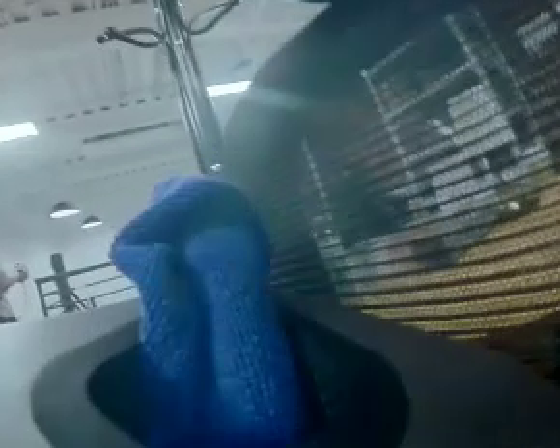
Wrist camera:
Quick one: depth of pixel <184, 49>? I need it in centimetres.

44.4 centimetres.

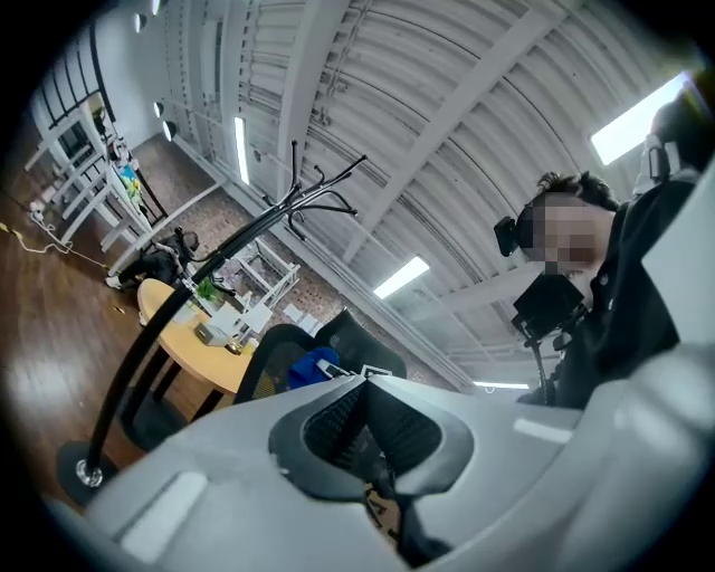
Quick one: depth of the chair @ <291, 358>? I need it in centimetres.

37.3 centimetres.

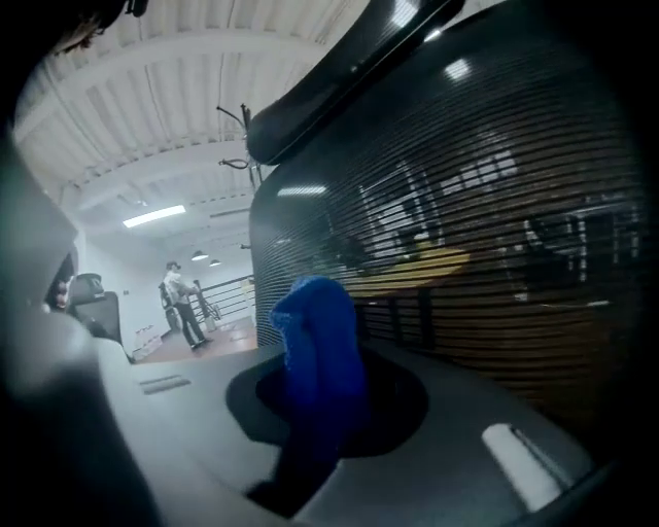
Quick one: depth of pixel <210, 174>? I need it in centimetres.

226.8 centimetres.

